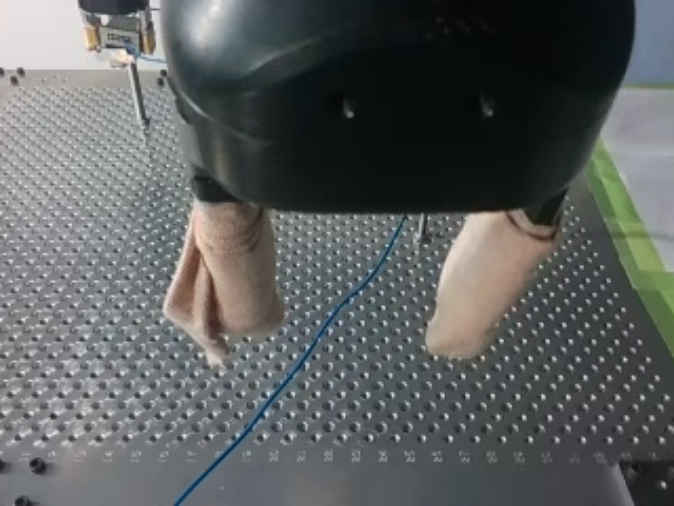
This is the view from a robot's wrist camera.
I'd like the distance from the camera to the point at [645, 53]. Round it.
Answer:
106 centimetres
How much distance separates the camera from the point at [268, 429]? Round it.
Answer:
48 centimetres
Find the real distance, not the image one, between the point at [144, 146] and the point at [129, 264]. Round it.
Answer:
23 centimetres
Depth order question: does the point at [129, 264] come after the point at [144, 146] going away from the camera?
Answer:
No
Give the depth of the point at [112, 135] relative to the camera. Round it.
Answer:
82 centimetres
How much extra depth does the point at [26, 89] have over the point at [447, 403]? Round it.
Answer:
41 centimetres
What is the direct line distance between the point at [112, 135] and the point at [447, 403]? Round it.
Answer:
56 centimetres
